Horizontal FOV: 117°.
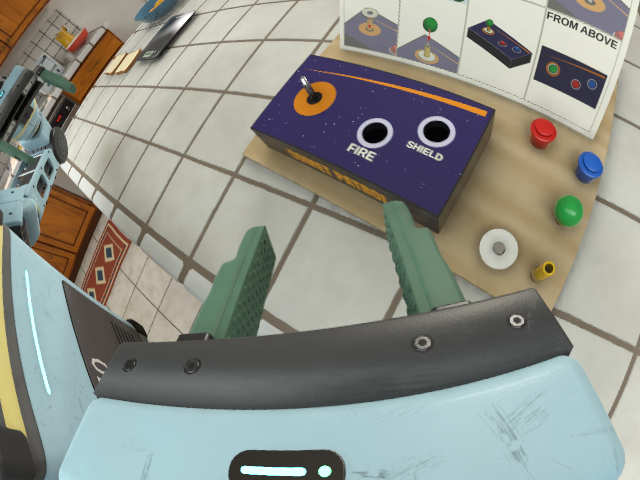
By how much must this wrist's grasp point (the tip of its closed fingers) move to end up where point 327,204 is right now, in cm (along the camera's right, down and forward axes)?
(0.6, -4.2, 25.3)

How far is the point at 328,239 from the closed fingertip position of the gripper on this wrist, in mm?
239

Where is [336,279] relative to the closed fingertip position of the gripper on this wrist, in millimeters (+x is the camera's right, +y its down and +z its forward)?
(16, 52, 221)

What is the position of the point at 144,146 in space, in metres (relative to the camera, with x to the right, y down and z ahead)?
(-0.405, -0.216, 0.622)

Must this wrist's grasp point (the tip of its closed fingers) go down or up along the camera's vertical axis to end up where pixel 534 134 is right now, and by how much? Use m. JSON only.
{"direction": "up", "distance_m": 0.121}

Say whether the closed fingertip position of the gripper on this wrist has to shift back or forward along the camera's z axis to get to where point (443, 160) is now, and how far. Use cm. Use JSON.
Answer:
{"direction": "forward", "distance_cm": 14.5}

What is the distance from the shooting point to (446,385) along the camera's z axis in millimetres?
47

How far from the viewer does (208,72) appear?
614mm

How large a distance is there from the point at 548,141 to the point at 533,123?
0.095ft

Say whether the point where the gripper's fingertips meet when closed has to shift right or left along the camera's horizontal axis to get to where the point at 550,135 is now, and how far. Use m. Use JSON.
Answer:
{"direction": "right", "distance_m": 0.267}

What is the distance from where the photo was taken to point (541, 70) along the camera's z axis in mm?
282

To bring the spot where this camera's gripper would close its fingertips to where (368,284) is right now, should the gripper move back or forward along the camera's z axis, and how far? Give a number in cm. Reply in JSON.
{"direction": "forward", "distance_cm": 20.5}

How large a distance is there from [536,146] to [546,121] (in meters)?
0.035

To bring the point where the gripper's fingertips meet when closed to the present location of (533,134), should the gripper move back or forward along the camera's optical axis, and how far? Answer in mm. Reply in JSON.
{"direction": "forward", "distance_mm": 144}

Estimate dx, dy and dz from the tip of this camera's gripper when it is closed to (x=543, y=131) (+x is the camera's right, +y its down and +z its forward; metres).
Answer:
(0.258, -0.123, 0.132)

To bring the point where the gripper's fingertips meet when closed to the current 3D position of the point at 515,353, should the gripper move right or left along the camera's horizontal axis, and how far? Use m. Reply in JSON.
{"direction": "right", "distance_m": 0.033}

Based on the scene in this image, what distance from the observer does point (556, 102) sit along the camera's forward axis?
292 mm

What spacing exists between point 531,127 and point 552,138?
0.029 meters

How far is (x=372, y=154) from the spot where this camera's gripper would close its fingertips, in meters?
0.205

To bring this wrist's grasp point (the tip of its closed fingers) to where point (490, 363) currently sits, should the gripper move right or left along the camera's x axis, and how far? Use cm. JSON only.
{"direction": "right", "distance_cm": 2.8}
